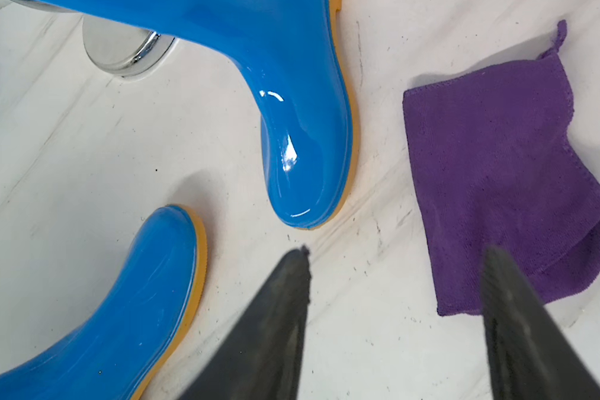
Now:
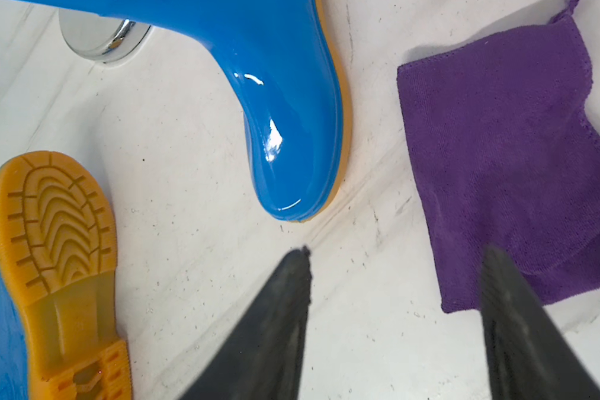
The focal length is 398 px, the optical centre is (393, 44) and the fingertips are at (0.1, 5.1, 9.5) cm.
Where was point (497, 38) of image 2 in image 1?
[492, 69]
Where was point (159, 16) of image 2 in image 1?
[204, 37]
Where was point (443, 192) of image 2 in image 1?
[442, 204]
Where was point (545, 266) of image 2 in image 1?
[530, 271]
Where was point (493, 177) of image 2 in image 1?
[487, 191]
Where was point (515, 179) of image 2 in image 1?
[505, 193]
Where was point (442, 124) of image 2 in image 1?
[442, 143]
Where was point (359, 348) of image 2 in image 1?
[358, 351]
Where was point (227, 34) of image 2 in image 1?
[256, 55]
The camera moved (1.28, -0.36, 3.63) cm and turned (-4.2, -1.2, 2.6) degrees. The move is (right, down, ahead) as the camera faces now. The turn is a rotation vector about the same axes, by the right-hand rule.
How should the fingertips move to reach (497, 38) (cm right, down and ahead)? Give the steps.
In image 1: (492, 69)
Lens distortion: small
With the camera's turn undone = (492, 69) rotated by (4.2, 1.2, -2.6) degrees = (501, 35)
Disparity in x = 501 - 497 = 4 px, too small to triangulate
Depth by eye: about 25.3 cm
Right of the camera = (x - centre x) * depth / focal length = (497 - 393) * 25.3 / 398 = 6.6 cm
Down from the camera = (y - centre y) * depth / focal length = (38 - 44) * 25.3 / 398 = -0.4 cm
From the fingertips = (right, down, depth) - fingertips = (6.6, -0.4, 25.3) - (0.1, 5.1, 9.5) = (6.5, -5.5, 15.8) cm
Between the fingers? no
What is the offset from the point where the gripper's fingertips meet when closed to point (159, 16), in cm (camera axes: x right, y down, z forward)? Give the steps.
In image 1: (204, 37)
Lens distortion: small
With the camera's turn undone = (204, 37) rotated by (4.2, 1.2, -2.6) degrees = (213, 16)
Disparity in x = 213 - 159 = 54 px
Pixels from centre = 213 - 393 = -180 px
Depth = (focal length * move right - pixels from centre * move ahead) / disparity = (398 * 1.28 - (-180) * 3.63) / 54 = (509.44 - (-653.4)) / 54 = 1162.84 / 54 = 21.5 cm
Right of the camera = (x - centre x) * depth / focal length = (159 - 393) * 21.5 / 398 = -12.6 cm
Down from the camera = (y - centre y) * depth / focal length = (16 - 44) * 21.5 / 398 = -1.5 cm
From the fingertips = (right, down, depth) - fingertips = (-12.6, -1.5, 21.5) - (0.1, 5.1, 9.5) = (-12.7, -6.6, 12.0) cm
Between the fingers? no
